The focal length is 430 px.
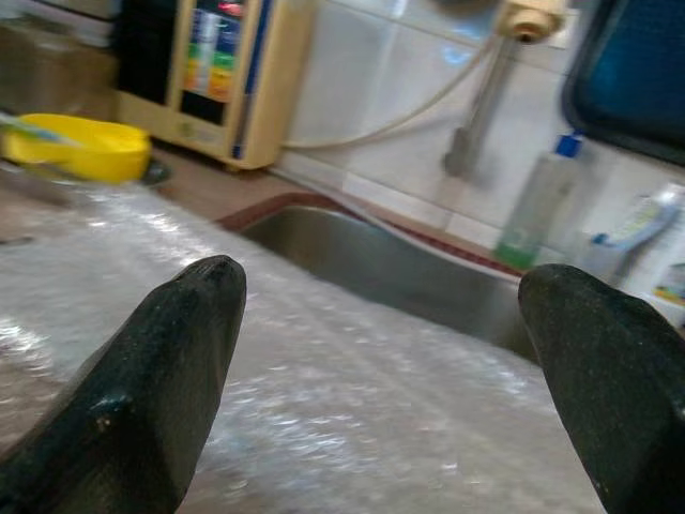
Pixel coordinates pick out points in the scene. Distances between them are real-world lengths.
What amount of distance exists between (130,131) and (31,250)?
0.230m

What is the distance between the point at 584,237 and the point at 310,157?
0.441m

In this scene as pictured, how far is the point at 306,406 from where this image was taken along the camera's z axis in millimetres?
207

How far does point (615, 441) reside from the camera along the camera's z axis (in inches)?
2.75

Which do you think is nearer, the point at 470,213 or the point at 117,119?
the point at 117,119

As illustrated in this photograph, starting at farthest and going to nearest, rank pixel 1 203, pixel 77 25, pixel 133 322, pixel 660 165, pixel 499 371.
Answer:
pixel 660 165 > pixel 77 25 > pixel 1 203 > pixel 499 371 > pixel 133 322

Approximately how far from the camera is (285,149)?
0.740 metres

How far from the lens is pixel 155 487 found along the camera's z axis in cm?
6.2

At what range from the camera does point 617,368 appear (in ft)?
0.226

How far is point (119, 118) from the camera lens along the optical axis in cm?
61.3

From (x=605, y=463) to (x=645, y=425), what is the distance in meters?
0.015

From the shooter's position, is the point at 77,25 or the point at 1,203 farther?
the point at 77,25

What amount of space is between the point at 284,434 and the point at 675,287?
604 mm

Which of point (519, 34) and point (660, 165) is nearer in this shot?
point (519, 34)

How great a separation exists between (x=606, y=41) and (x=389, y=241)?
384 mm

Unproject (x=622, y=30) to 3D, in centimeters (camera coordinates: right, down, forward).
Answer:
(35.6, -28.0, 54.1)

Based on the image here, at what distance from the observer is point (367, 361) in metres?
0.240

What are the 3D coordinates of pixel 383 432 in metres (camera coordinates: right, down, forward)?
(0.020, 0.085, 0.203)

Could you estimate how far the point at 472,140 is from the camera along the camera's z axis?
650 mm

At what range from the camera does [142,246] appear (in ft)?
0.938

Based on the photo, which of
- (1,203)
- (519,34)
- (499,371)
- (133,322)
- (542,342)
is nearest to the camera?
(133,322)

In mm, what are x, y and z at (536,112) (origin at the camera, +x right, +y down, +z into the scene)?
(287, -203, 628)

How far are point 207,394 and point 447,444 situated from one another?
0.531 ft
